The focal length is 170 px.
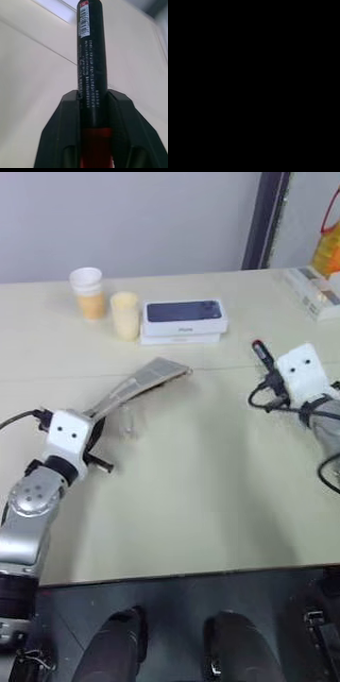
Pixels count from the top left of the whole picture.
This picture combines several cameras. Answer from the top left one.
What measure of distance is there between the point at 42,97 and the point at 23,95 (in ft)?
0.07

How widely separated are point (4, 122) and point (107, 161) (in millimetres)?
100

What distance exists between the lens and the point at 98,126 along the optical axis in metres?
0.08

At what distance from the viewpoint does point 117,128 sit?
6.9cm

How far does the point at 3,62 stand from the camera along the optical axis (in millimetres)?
174

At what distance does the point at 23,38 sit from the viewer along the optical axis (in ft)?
0.70

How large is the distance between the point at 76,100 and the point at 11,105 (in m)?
0.10

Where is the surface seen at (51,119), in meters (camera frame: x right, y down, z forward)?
(-0.014, 0.015, 0.070)

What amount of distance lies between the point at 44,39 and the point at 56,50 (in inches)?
0.99

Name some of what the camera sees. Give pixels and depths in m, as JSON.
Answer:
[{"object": "red marker", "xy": [90, 67], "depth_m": 0.090}]

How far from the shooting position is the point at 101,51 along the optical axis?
95mm

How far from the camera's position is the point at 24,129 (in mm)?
143

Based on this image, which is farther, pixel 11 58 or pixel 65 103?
pixel 11 58

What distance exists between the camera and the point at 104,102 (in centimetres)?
8.5

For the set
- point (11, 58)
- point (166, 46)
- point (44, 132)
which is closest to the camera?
point (44, 132)

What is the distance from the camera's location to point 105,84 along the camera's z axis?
0.09 m

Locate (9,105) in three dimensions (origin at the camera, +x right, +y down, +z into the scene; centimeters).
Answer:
(-6.9, 2.0, 14.8)

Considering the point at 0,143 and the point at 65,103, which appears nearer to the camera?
the point at 65,103
